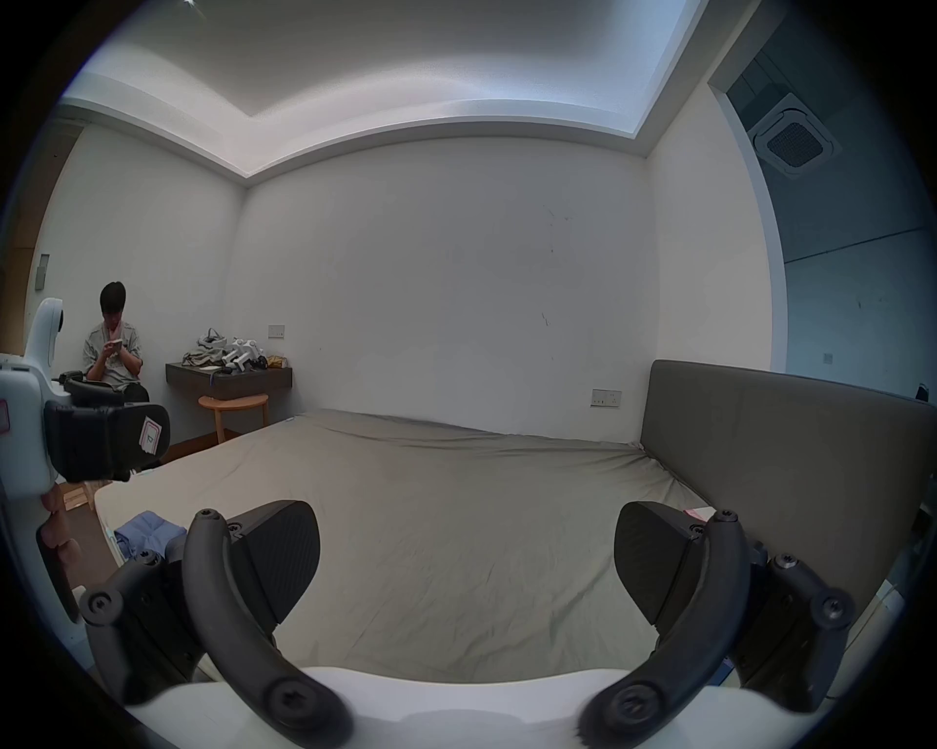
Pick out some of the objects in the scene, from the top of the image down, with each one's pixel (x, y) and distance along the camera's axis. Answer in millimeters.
- white wall socket: [604, 398], 1410 mm
- wooden stool: [241, 404], 1137 mm

